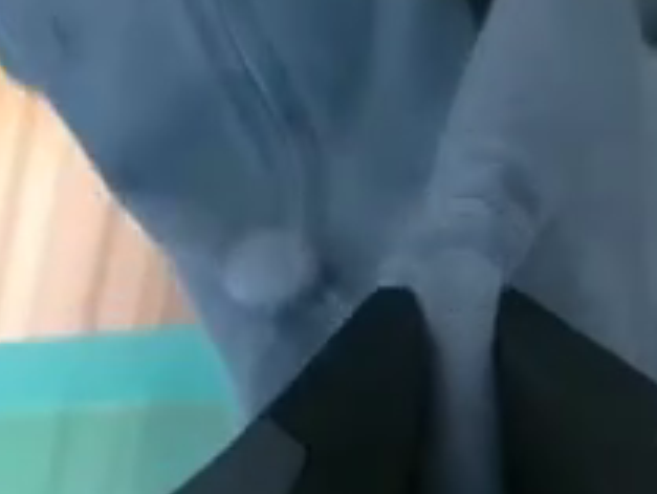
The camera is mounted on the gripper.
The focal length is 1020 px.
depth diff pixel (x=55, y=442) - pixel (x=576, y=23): 20.4 centimeters
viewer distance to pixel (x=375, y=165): 17.0 centimeters
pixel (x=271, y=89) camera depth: 17.3 centimeters
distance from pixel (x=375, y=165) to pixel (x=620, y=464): 10.6 centimeters
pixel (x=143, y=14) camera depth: 17.4 centimeters
